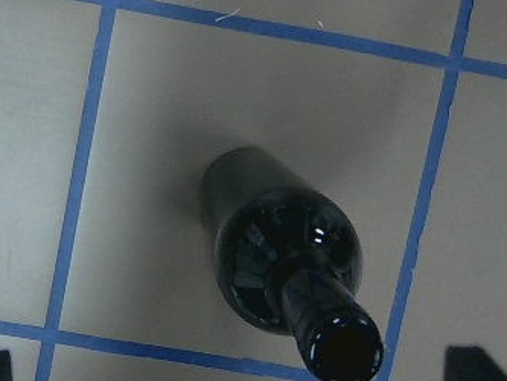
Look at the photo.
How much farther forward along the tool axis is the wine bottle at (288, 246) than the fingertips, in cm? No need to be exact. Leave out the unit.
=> 16
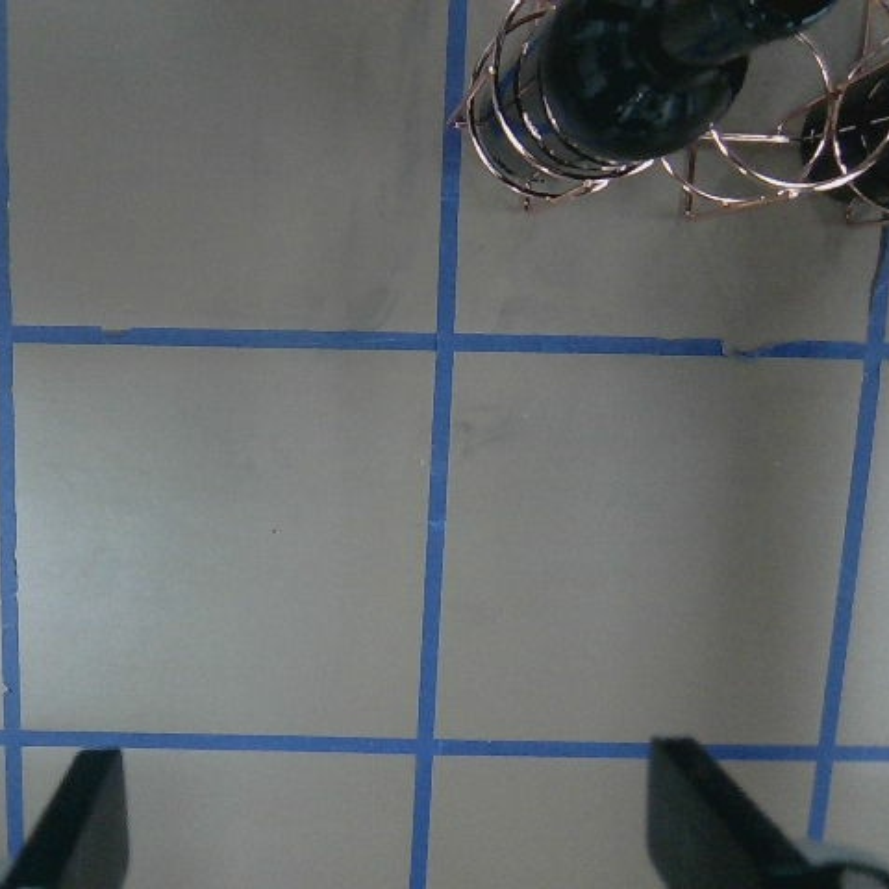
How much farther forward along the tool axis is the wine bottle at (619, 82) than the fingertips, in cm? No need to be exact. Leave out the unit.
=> 14
